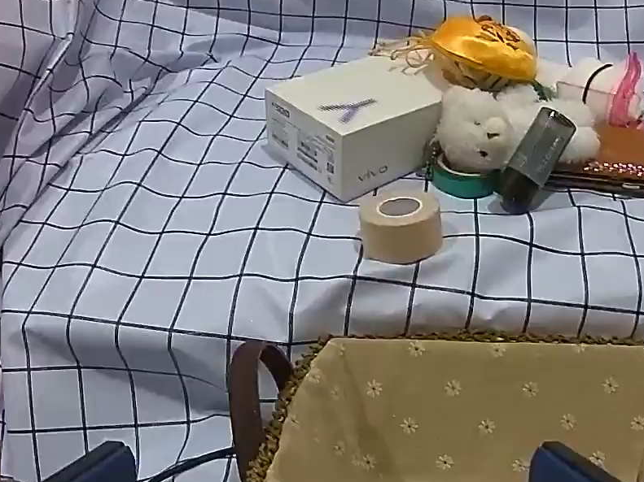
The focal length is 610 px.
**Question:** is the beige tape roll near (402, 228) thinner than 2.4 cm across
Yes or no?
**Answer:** no

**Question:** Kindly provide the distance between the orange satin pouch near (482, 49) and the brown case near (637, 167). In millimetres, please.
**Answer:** roughly 143 mm

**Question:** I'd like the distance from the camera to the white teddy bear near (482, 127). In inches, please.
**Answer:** roughly 15.0 in

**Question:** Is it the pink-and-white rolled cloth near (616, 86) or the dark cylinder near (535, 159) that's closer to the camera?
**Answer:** the dark cylinder

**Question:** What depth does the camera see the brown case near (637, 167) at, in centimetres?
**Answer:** roughly 40.1 cm

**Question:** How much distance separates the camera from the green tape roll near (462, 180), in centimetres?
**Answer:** roughly 40.1 cm

